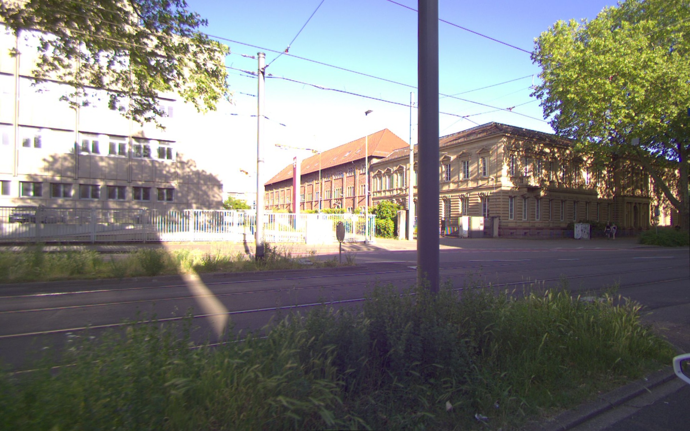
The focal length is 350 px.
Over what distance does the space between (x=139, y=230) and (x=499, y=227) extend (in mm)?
31263

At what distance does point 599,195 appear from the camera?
45209mm

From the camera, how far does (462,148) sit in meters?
39.4

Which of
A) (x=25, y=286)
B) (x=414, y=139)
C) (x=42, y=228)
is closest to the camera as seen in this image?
(x=414, y=139)

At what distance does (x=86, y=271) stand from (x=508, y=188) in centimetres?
3585

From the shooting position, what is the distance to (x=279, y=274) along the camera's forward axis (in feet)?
31.8

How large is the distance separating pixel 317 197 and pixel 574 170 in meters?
46.3

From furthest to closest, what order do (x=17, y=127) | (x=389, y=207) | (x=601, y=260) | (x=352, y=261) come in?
(x=17, y=127)
(x=389, y=207)
(x=601, y=260)
(x=352, y=261)

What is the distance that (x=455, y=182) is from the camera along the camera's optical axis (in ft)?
133

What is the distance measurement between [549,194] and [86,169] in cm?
5024

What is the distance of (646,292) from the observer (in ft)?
25.4

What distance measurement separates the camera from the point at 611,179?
46400 mm

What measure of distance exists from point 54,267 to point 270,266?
5020 mm

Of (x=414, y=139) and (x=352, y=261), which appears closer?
(x=414, y=139)

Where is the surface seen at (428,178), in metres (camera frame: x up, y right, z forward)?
(0.42, 0.88, 3.87)

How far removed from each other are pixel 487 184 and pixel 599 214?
19.9 metres

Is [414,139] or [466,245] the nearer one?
[414,139]

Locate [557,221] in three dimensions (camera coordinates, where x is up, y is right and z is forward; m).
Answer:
(-0.40, 24.33, 41.00)

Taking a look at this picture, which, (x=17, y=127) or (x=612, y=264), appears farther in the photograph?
(x=17, y=127)

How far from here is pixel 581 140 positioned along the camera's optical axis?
2951 cm

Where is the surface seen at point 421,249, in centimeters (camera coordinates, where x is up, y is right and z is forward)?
(-33, 81, 389)

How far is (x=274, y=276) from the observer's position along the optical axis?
9.50 m

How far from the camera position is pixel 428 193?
3.90 m
